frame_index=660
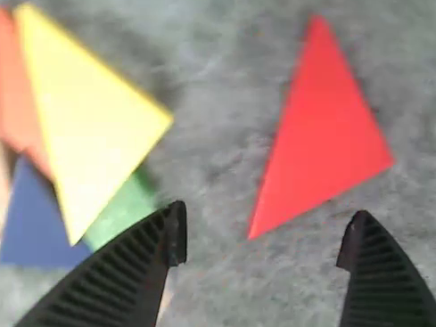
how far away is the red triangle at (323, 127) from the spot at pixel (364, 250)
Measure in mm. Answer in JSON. {"value_mm": 70}
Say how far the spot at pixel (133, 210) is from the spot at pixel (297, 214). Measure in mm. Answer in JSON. {"value_mm": 72}
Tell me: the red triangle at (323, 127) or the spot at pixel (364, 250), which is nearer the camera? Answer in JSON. {"value": "spot at pixel (364, 250)"}
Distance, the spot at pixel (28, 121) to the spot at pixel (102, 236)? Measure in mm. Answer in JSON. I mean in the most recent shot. {"value_mm": 59}
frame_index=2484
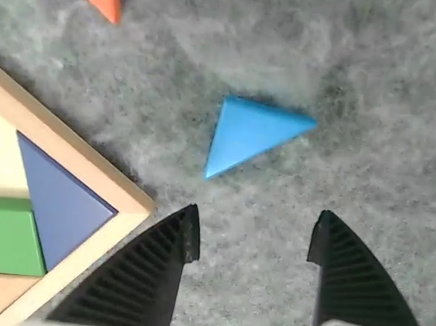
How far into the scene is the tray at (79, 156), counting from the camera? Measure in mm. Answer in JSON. {"value_mm": 137}
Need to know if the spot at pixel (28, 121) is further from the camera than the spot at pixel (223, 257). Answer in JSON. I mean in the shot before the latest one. {"value": false}
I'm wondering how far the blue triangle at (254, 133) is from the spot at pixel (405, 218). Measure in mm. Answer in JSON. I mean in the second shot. {"value_mm": 76}
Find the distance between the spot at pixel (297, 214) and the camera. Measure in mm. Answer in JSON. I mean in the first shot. {"value_mm": 178}
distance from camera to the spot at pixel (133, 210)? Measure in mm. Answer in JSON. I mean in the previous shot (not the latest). {"value_mm": 177}
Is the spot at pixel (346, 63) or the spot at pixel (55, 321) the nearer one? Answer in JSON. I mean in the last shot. {"value": "spot at pixel (55, 321)"}
